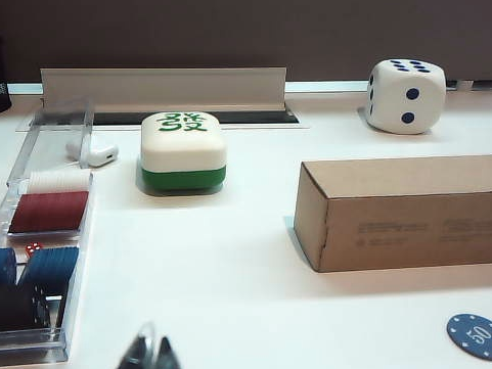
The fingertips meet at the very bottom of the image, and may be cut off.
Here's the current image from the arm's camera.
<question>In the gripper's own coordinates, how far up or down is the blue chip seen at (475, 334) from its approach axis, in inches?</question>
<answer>It's 6.5 in down.</answer>
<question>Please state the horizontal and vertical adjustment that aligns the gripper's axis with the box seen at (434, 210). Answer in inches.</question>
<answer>Move the gripper 7.3 in to the right and 4.6 in down.</answer>
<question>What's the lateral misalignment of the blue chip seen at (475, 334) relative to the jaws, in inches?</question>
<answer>From here, 7.6 in to the right.</answer>
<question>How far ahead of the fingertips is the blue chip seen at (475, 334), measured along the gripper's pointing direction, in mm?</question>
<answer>Around 155 mm forward.</answer>
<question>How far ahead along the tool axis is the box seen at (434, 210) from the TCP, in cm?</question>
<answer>The box seen at (434, 210) is 22.9 cm ahead.</answer>
